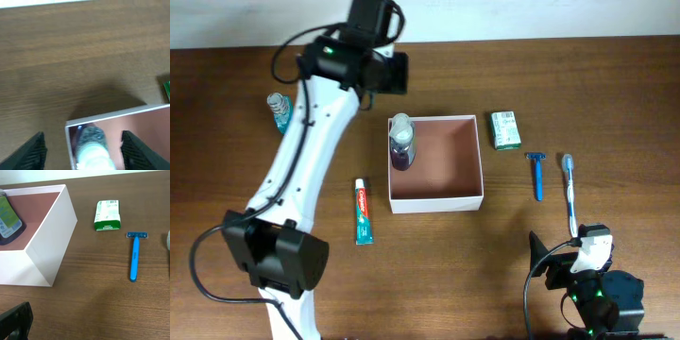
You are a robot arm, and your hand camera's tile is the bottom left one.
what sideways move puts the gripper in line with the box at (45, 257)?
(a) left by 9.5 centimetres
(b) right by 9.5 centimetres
a
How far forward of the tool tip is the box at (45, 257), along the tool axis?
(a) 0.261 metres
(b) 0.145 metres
b
